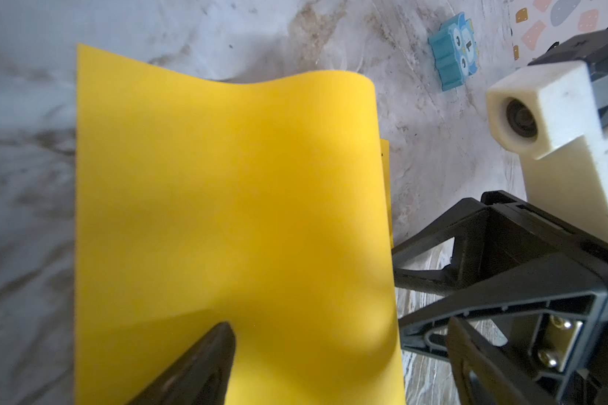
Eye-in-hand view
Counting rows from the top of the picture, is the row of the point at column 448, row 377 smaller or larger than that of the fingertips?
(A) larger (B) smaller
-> (A) larger
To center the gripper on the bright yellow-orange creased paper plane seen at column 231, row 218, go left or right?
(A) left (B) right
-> (A) left
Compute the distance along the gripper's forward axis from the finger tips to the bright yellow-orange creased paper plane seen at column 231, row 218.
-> 2.1cm
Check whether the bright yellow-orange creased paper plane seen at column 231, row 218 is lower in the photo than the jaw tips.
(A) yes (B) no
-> (B) no
